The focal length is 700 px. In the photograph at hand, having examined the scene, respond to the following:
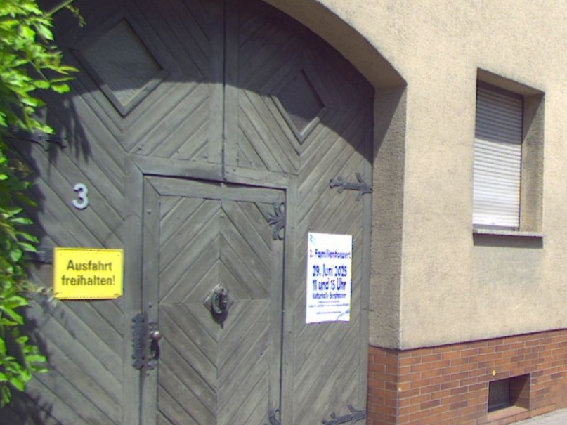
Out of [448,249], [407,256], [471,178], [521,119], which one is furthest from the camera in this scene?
[521,119]

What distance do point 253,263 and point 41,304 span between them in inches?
50.2

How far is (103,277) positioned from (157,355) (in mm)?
510

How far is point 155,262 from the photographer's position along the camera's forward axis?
403cm

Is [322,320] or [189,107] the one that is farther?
[322,320]

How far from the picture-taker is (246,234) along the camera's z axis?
439cm

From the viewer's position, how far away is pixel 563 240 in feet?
20.8

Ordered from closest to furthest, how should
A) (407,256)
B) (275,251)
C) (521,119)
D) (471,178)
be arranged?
(275,251) < (407,256) < (471,178) < (521,119)

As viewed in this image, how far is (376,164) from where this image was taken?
5153 millimetres

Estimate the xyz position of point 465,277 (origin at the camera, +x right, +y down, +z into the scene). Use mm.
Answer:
(1434, 486, 5342)

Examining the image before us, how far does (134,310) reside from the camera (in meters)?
3.93

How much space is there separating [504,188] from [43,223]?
157 inches

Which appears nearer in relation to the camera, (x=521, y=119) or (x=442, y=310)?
(x=442, y=310)

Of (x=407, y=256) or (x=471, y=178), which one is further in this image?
(x=471, y=178)

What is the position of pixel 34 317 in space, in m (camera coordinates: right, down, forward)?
(-1.22, 0.51, 3.66)

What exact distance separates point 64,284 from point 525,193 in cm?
423

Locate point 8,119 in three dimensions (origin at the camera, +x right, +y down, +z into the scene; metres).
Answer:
(-1.09, -0.35, 3.06)

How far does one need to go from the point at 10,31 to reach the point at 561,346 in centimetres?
534

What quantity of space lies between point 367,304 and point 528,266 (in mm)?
1800

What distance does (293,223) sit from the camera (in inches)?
183

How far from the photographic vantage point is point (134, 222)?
397 cm

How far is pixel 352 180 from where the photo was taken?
5007mm

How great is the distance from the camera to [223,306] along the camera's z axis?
14.0ft
